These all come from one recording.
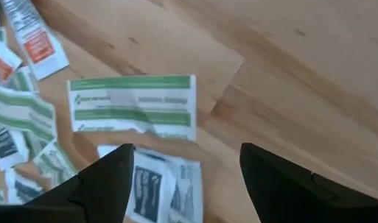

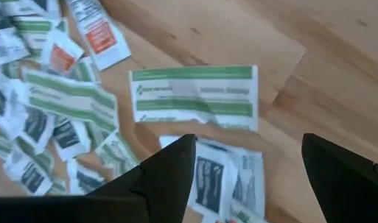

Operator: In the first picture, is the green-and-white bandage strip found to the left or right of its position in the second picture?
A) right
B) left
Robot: B
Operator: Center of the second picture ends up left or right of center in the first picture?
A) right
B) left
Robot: B
